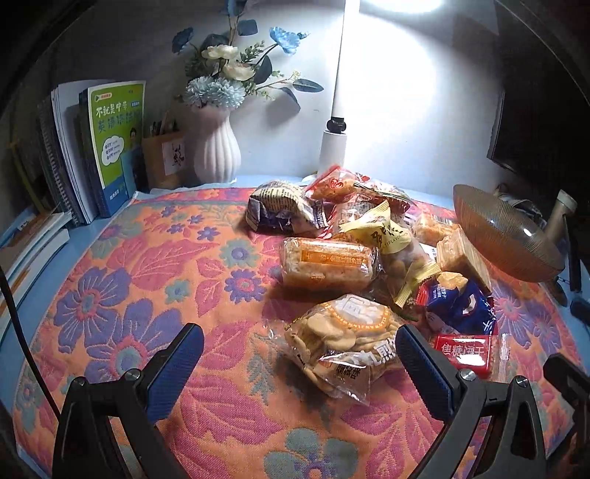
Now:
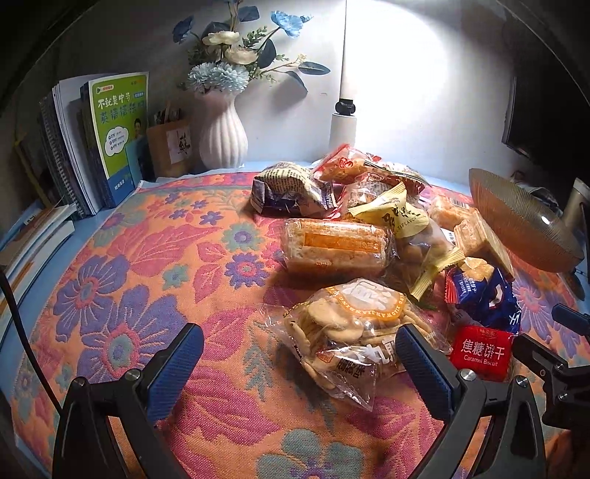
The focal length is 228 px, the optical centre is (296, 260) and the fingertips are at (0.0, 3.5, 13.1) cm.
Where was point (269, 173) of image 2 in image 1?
[264, 192]
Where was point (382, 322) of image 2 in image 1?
[372, 331]
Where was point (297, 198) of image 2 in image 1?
[290, 217]
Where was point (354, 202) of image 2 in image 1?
[344, 222]
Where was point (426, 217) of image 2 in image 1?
[408, 235]
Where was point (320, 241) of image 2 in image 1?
[314, 258]
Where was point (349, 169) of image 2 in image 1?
[339, 189]
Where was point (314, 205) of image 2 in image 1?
[306, 224]
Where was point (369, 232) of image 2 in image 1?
[357, 250]
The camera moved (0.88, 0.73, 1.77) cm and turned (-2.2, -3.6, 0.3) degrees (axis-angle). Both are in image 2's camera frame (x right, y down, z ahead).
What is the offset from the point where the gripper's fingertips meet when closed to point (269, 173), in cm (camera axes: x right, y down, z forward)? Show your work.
Same point in image 1: (264, 192)
Lens distortion: too large to triangulate
Depth ≈ 24.8 cm
Right of the camera ≈ -3.2 cm
Down from the camera ≈ -10.1 cm
Offset = (right, down, depth) - fingertips = (-3.2, -10.1, 24.8) - (0.0, 3.5, 13.1) = (-3.2, -13.6, 11.7) cm
Between the fingers? no
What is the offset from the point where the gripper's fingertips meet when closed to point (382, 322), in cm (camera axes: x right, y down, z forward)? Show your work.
Same point in image 1: (372, 331)
Lens distortion: small
Without the rotation = (372, 331) rotated by (2.2, 3.6, -0.3) degrees = (388, 323)
Shift in x = 388 - 382 = 6 px, too small to triangulate
Depth ≈ 11.8 cm
Right of the camera ≈ 4.8 cm
Down from the camera ≈ 3.5 cm
Offset = (right, down, depth) - fingertips = (4.8, 3.5, 11.8) - (0.0, 3.5, 13.1) = (4.8, 0.0, -1.3) cm
Between the fingers? maybe
